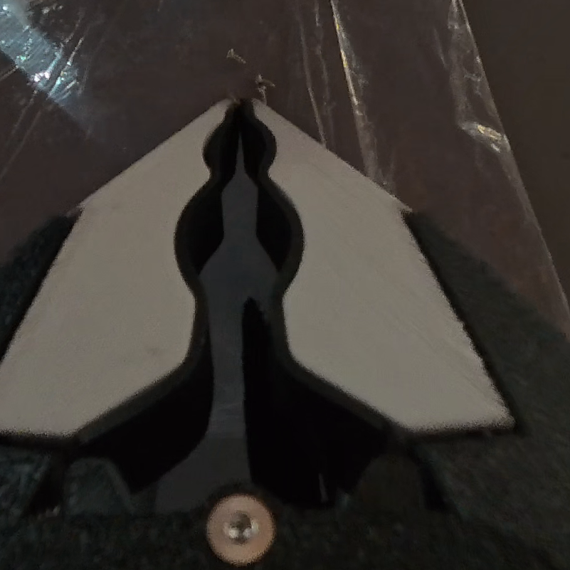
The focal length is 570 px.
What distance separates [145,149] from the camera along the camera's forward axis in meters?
0.157

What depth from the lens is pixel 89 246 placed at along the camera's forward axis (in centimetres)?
8.7

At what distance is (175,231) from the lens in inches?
3.56

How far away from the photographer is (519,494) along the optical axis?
0.065 meters

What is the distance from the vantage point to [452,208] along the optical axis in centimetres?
16.4

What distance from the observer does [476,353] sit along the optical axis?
0.077 m

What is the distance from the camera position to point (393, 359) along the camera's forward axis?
7.6 centimetres
